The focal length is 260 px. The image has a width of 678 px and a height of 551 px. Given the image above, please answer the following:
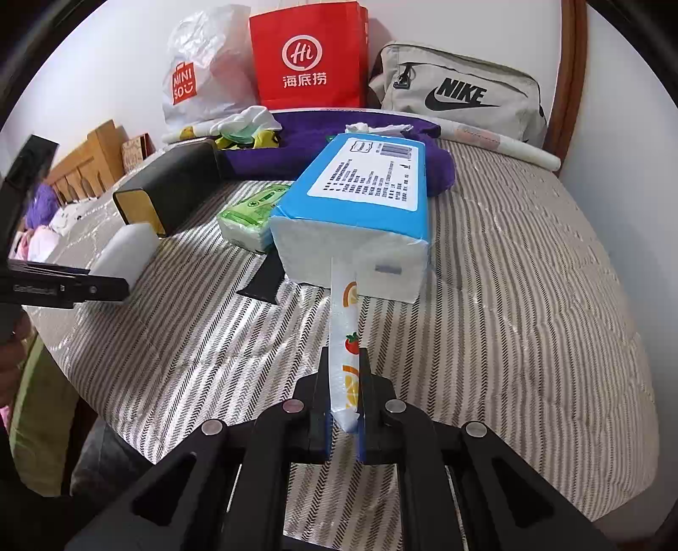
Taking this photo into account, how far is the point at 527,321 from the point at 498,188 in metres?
0.210

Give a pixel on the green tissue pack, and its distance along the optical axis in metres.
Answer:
[250, 212], 0.189 metres

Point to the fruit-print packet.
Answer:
[344,339]

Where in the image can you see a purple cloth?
[305,144]

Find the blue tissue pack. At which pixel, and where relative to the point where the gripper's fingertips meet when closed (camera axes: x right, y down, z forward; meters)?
(360, 204), offset (0.008, -0.083, 0.009)

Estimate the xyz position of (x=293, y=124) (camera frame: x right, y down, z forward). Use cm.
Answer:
(-9.3, -29.6, 39.8)

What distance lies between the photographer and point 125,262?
6.63 inches

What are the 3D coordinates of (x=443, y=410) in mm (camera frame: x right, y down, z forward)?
(54, 67, 125)

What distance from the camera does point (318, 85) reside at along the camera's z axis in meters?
0.414

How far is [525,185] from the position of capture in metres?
0.302

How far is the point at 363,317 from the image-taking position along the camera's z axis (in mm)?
164

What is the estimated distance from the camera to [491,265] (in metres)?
0.193

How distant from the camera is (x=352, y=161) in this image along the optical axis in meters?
0.177

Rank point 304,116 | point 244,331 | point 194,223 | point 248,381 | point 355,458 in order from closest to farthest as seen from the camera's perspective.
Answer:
point 355,458
point 248,381
point 244,331
point 194,223
point 304,116

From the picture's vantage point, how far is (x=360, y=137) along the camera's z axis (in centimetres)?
21.7

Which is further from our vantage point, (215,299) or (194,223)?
(194,223)

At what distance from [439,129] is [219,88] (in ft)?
1.511

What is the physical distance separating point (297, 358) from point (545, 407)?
163 millimetres

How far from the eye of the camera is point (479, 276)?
0.185 m

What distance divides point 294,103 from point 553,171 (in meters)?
0.562

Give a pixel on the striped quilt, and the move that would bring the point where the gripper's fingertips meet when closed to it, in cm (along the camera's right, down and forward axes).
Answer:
(509, 297), offset (12.5, -3.0, 4.2)

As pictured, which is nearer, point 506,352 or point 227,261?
point 506,352
